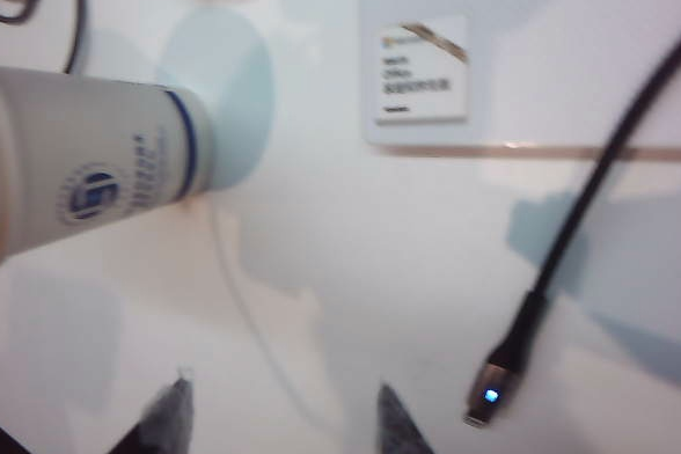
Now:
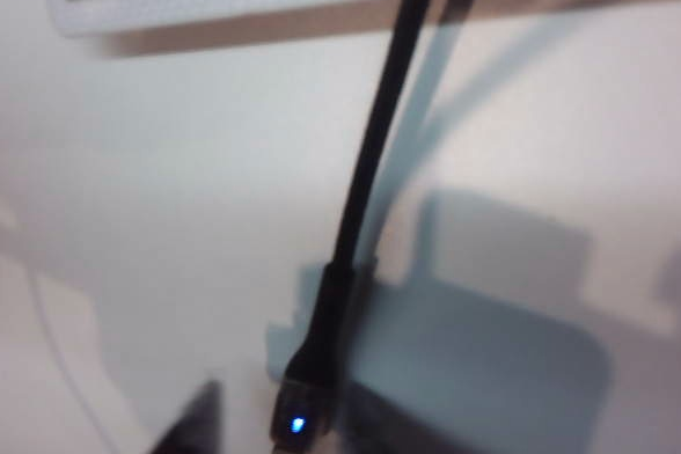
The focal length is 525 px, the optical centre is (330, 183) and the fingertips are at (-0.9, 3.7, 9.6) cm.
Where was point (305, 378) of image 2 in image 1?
[500, 364]
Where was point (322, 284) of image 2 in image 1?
[526, 302]
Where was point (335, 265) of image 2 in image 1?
[535, 293]
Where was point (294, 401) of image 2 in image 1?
[490, 379]
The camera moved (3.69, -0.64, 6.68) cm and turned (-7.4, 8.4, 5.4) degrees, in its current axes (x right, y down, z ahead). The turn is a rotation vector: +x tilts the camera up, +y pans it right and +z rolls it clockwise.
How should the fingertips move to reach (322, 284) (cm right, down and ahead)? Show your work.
Match in image 1: (526, 302)
Lens distortion: small
Without the rotation = (526, 302) rotated by (7.4, -8.4, -5.4) degrees = (446, 215)
Shift in x = 446 - 322 = 124 px
Pixels from centre = 446 - 330 = 116 px
Depth = (focal length * move right - pixels from centre * move ahead) / shift = (525 * 3.69 - 116 * 6.68) / 124 = (1937.25 - 774.88) / 124 = 1162.37 / 124 = 9.4 cm
Right of the camera = (x - centre x) * depth / focal length = (322 - 330) * 9.4 / 525 = -0.1 cm
Down from the camera = (y - centre y) * depth / focal length = (284 - 183) * 9.4 / 525 = 1.8 cm
Offset = (right, down, depth) - fingertips = (-0.1, 1.8, 9.4) - (-0.9, 3.7, 9.6) = (0.8, -1.9, -0.2) cm
If I closed now, would that point be between the fingertips? maybe
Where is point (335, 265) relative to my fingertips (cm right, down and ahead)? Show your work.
Match in image 1: (535, 293)
Lens distortion: small
Without the rotation = (535, 293) rotated by (7.4, -8.4, -5.4) degrees = (454, 205)
Shift in x = 454 - 335 = 119 px
Pixels from centre = 454 - 330 = 124 px
Depth = (focal length * move right - pixels from centre * move ahead) / shift = (525 * 3.69 - 124 * 6.68) / 119 = (1937.25 - 828.32) / 119 = 1108.93 / 119 = 9.3 cm
Right of the camera = (x - centre x) * depth / focal length = (335 - 330) * 9.3 / 525 = 0.1 cm
Down from the camera = (y - centre y) * depth / focal length = (265 - 183) * 9.3 / 525 = 1.5 cm
Offset = (right, down, depth) - fingertips = (0.1, 1.5, 9.3) - (-0.9, 3.7, 9.6) = (1.0, -2.2, -0.3) cm
If I closed now, would that point be between the fingertips? no
